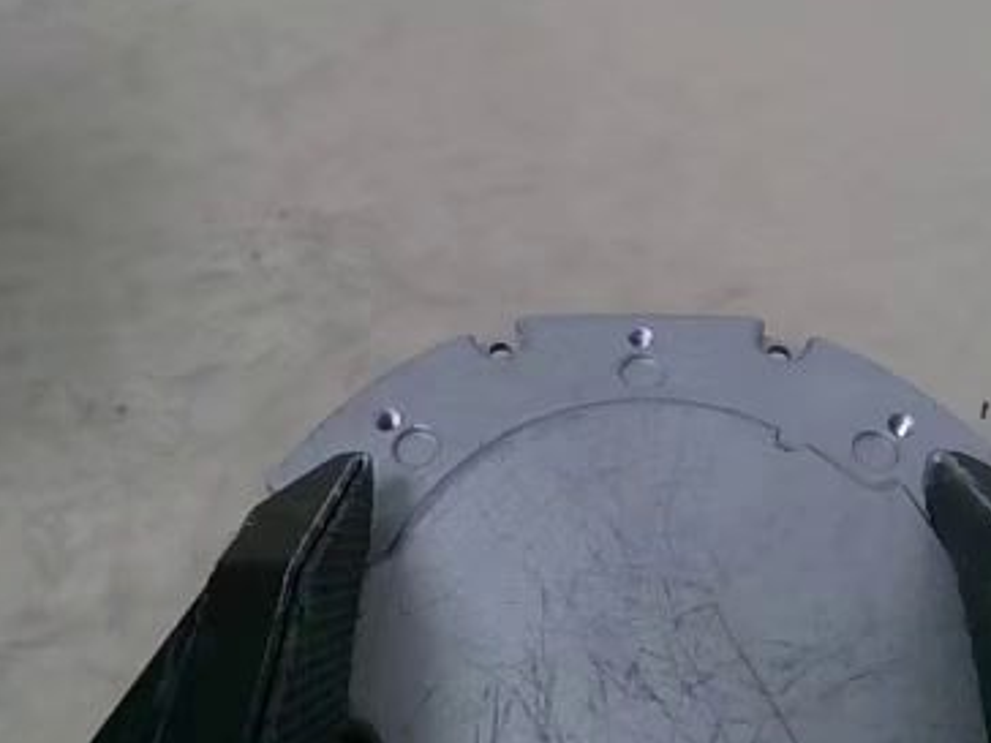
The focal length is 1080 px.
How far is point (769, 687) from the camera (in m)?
0.091
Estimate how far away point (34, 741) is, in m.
0.113
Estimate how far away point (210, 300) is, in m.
0.154
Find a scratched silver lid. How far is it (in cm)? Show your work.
Position in the image: (668, 706)
Edge pixels: (355, 679), (963, 637)
Span in pixels = √((963 - 355)² + (679 - 637)²) = 609 px
Actual span ≈ 5.3 cm
Depth = focal length × actual span / span in pixels = 1080 × 5.3 / 609 = 9.4 cm
